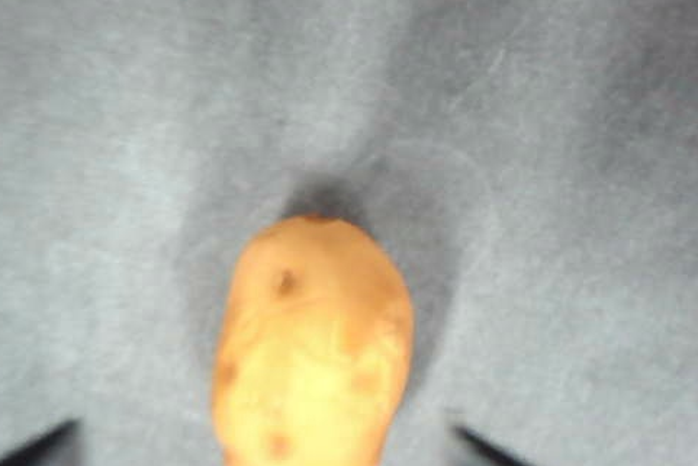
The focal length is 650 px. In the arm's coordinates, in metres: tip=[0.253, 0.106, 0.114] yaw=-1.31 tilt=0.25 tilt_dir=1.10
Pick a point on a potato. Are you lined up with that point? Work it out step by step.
Potato: pixel (314, 352)
Spot straight below the gripper: (304, 362)
Error right in the image ≈ 0.003 m
Error up in the image ≈ 0.003 m
Image right, in the arm's axes = (cos(yaw), sin(yaw)) = (cos(-1.31), sin(-1.31)) = (0.258, -0.966)
Image up, in the arm's axes = (-sin(yaw), cos(yaw)) = (0.966, 0.258)
Move = error right × image right + error up × image up = 0.003 × (0.258, -0.966) + 0.003 × (0.966, 0.258) = (0.004, -0.002) m
Target = tip + move = (0.253, 0.106) + (0.004, -0.002) = (0.257, 0.104) m
Distance to move = √(0.004² + (-0.002)²) = 0.004 m
Lined up (within 0.02 m)? 0.004 < 0.02, so yes
